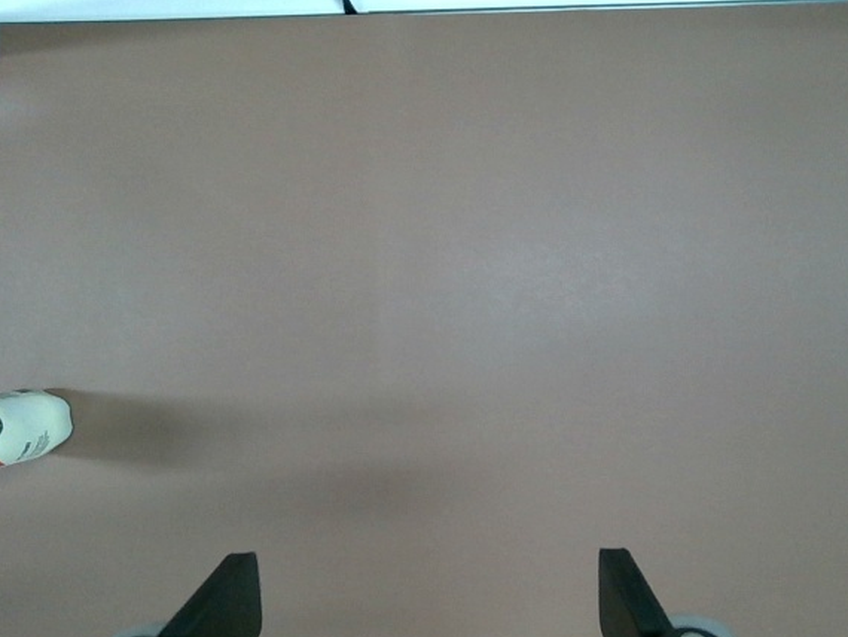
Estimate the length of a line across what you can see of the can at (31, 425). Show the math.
True size ≈ 7.2 cm
Edges: (31, 390), (31, 460)
Apparent size = 460 - 390 = 70 px
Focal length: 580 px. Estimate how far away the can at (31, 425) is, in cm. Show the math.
Depth = focal length · true size / apparent size = 580 · 7.2 / 70 = 59.7 cm
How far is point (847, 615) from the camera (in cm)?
65.4
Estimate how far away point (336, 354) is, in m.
0.64
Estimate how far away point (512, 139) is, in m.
0.63
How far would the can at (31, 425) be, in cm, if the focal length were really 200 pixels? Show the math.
Depth = focal length · true size / apparent size = 200 · 7.2 / 70 = 20.6 cm
